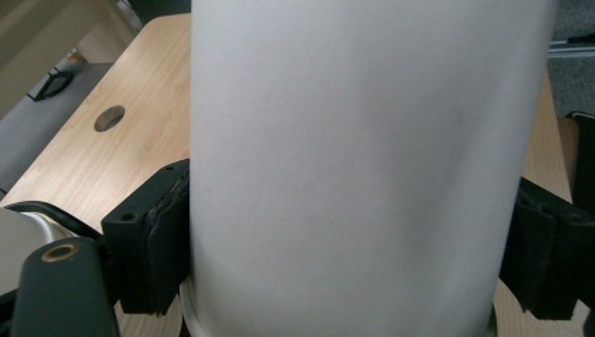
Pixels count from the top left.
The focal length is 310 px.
The distance between the lens and the spot at [79, 216] is 33.7 cm.
From the viewpoint of this photo, the spot at [62, 82] is 195.7 cm away.
The camera sees the spot at [16, 257] at a depth of 13.5 cm.
